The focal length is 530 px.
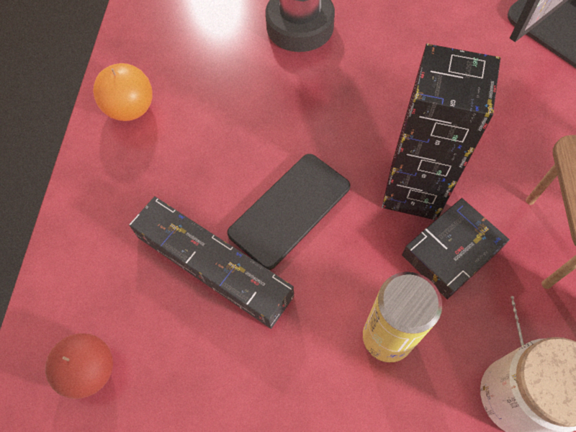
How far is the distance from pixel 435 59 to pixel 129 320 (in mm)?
406

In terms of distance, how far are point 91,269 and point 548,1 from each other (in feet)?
1.88

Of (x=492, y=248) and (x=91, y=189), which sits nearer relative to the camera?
(x=492, y=248)

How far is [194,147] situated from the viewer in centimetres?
66.8

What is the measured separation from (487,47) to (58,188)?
595 millimetres

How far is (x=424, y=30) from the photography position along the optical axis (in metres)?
0.74

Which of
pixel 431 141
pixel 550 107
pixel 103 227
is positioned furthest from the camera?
pixel 550 107

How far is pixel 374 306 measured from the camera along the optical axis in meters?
0.46

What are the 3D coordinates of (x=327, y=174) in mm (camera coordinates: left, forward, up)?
(-47, 636, 50)

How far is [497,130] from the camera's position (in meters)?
0.67

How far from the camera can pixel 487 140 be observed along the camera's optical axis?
66.1 centimetres

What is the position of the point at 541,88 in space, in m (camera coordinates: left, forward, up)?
(-0.334, 0.694, 0.168)

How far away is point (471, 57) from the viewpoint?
1.505 feet

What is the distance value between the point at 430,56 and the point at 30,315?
490 millimetres

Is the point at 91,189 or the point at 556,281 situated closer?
the point at 556,281

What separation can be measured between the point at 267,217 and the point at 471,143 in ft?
0.80

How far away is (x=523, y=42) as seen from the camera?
72.9cm

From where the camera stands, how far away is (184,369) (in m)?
0.55

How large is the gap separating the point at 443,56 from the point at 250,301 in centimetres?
29.6

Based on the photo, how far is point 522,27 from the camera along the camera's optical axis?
21.76 inches

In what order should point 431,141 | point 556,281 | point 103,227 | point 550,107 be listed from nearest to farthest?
1. point 431,141
2. point 556,281
3. point 103,227
4. point 550,107

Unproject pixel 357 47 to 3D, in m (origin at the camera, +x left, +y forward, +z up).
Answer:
(-0.096, 0.733, 0.233)
